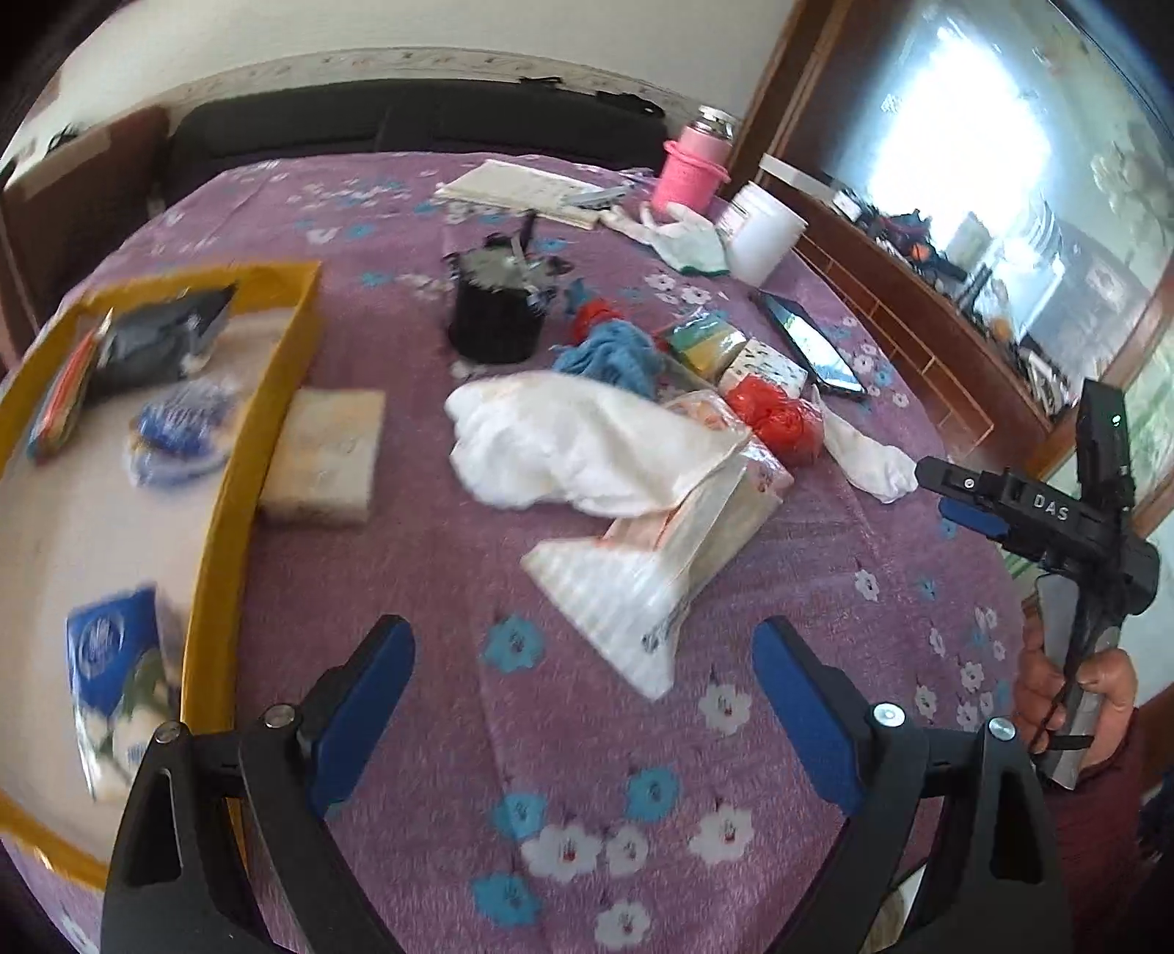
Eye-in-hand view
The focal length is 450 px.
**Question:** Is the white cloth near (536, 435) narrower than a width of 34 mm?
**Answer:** nope

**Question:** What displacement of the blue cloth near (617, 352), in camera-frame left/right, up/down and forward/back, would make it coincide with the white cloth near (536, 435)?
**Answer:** 36 mm left, 51 mm down, 52 mm back

